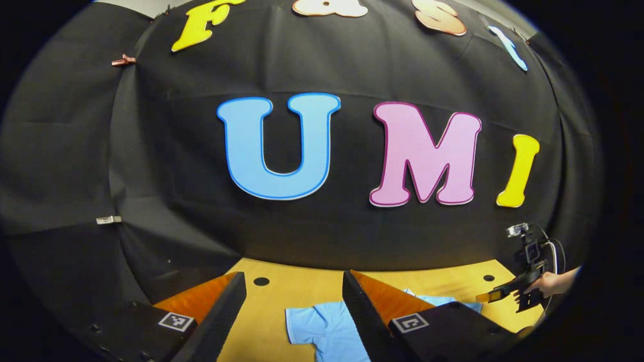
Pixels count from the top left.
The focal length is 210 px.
What is the distance between the camera and the surface at 268,164?
Around 0.519 m.
What is the distance between the camera and the surface at 403,266?
Around 0.623 m.
What is the distance between the camera and the surface at 294,100?
Around 0.480 m.
What is the distance between the camera and the surface at 301,100?
Around 0.480 m.
